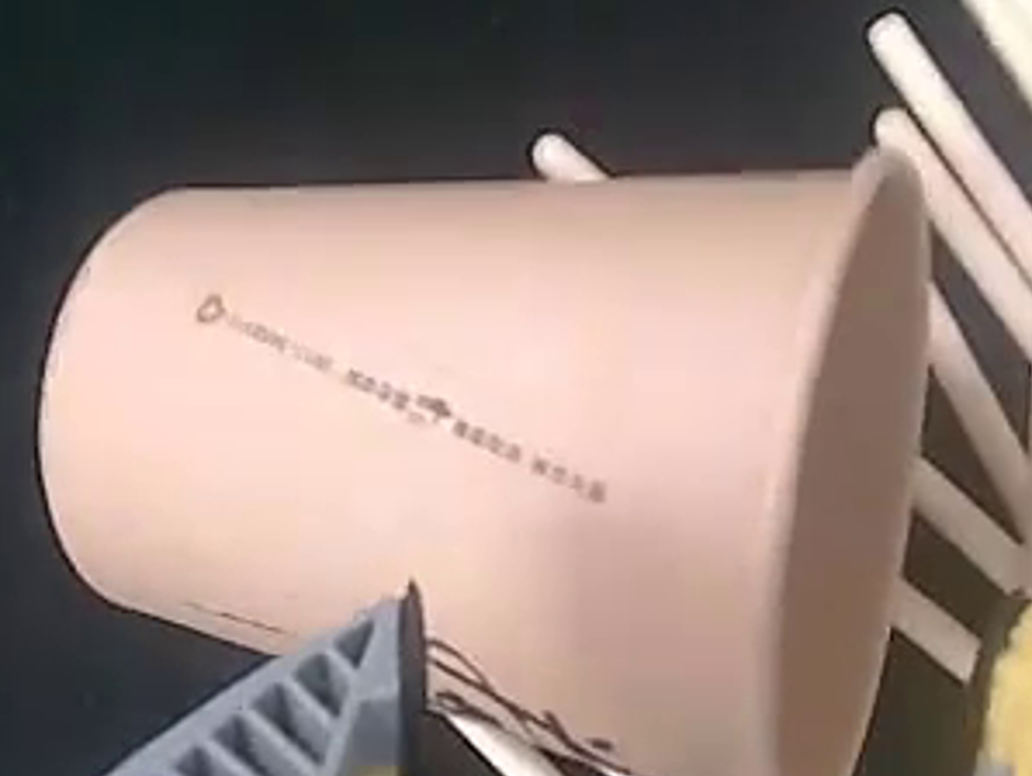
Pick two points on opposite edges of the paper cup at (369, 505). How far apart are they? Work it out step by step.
True size ~ 9.4 cm
Opposite edges: (46, 505), (909, 505)
Size in pixels = 909 - 46 = 863 px
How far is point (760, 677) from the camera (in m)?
0.135
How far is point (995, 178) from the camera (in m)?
0.210
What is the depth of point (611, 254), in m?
0.149
